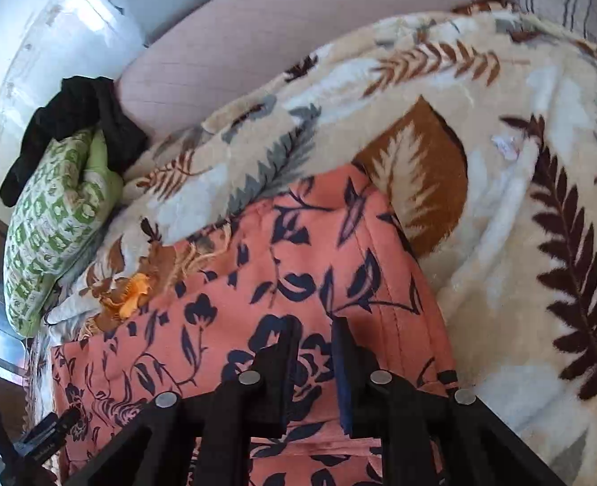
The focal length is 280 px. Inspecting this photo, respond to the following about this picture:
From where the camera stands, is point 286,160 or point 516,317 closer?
point 516,317

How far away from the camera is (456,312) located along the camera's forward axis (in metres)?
0.129

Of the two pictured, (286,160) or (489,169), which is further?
(286,160)

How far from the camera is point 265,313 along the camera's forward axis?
0.513 ft

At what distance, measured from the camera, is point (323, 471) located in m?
0.107

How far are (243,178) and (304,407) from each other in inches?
8.84

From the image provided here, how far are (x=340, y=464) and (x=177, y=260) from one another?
22.1 centimetres

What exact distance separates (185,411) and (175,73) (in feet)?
1.473

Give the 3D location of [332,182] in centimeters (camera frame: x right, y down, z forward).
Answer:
(2.1, -3.8, 16.9)

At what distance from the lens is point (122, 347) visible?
20.5cm

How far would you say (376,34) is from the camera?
293 millimetres

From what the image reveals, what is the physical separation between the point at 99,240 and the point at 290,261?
0.438 metres

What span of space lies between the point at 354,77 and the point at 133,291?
0.353m

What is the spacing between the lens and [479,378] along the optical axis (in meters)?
0.106

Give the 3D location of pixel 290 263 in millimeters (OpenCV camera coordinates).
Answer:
(-5, 12, 159)

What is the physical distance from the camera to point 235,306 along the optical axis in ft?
0.559

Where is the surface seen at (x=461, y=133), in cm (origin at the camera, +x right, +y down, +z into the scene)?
(13.3, -9.2, 18.5)

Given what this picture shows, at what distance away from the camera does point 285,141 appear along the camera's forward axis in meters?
0.270

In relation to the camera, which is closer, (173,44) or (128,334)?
(128,334)

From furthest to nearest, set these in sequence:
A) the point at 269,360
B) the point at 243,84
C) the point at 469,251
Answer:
the point at 243,84
the point at 469,251
the point at 269,360

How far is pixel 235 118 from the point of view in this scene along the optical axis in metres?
0.365

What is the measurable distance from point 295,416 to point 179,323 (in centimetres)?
11.6

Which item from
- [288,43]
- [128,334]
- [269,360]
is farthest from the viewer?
[288,43]
